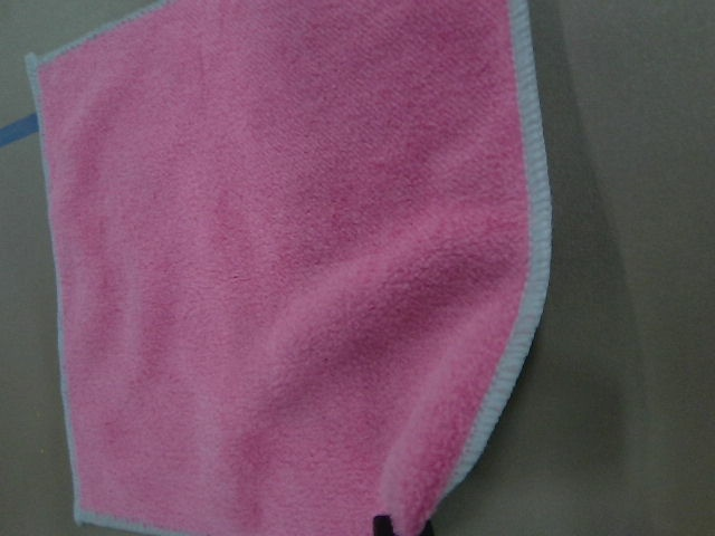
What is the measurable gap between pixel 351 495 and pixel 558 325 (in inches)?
3.91

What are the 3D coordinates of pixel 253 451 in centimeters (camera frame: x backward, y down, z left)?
(-21.4, 7.7, 4.3)

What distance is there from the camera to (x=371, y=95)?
191 millimetres

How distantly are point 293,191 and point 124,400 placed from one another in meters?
0.136

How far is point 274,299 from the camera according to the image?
20.8 cm

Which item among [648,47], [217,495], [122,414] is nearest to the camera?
[648,47]

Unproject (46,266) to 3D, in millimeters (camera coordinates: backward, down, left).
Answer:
(-276, 0, 167)

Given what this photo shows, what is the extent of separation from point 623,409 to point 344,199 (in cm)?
11.7

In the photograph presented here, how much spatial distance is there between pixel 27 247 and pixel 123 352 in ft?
0.307

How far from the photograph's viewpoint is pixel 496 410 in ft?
0.550

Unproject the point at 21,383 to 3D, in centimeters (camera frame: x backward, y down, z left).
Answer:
(-28.9, 6.6, 18.9)

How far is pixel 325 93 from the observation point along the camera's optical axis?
0.652 feet

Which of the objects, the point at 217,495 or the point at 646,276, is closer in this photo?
the point at 646,276

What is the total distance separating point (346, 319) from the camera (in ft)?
0.631

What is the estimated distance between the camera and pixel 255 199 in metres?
0.212

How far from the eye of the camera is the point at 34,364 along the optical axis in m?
0.283

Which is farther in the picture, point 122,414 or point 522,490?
point 122,414

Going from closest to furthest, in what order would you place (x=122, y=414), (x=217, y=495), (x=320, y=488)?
(x=320, y=488) < (x=217, y=495) < (x=122, y=414)

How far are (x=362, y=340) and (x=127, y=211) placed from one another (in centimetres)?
13.4

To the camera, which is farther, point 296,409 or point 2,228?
point 2,228

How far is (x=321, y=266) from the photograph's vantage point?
198 millimetres

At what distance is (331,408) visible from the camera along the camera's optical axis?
197 mm

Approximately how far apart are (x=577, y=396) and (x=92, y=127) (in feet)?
0.805
